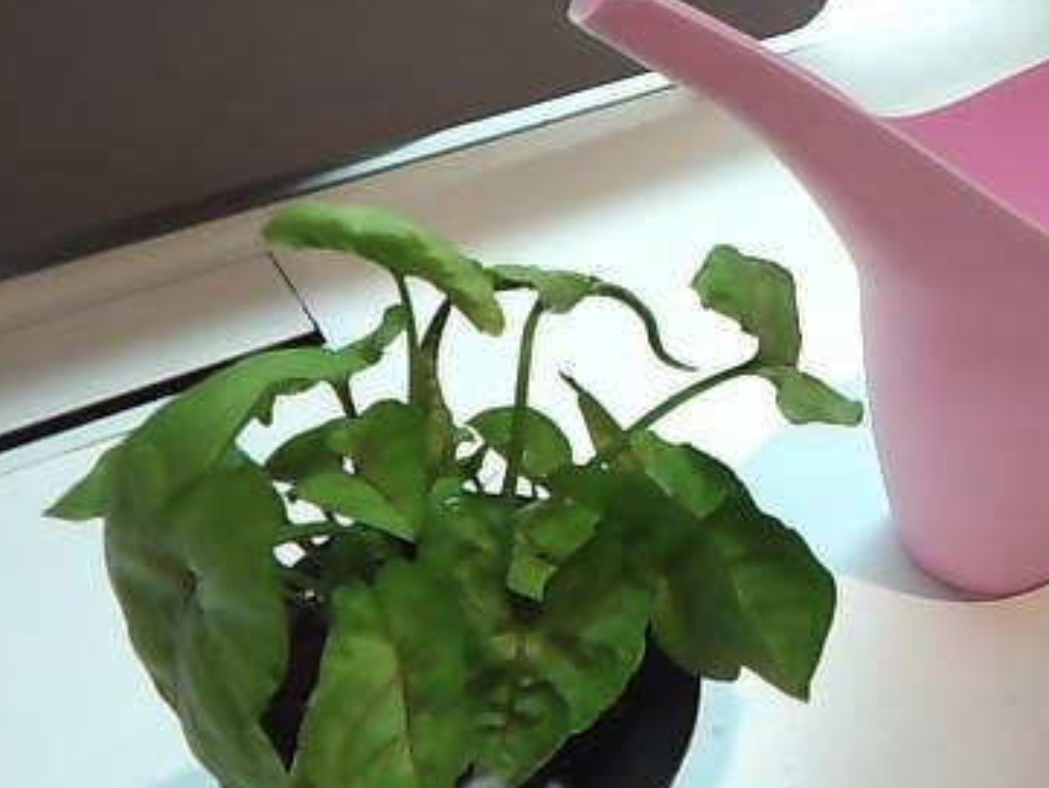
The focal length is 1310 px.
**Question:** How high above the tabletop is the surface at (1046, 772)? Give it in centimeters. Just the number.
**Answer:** 0.0

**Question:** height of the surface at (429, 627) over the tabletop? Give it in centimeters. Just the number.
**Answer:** 21.3

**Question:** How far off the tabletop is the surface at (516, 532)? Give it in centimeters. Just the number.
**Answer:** 21.2

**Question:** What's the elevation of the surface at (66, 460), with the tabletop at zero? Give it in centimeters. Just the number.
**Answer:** 0.0

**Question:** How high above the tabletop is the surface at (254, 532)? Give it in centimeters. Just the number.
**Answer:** 27.4

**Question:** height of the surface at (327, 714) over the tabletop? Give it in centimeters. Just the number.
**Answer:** 20.8

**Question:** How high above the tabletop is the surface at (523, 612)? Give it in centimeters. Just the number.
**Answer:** 20.3

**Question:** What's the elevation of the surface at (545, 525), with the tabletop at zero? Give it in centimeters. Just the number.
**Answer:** 21.2

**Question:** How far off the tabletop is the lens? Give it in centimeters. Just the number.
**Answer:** 43.8

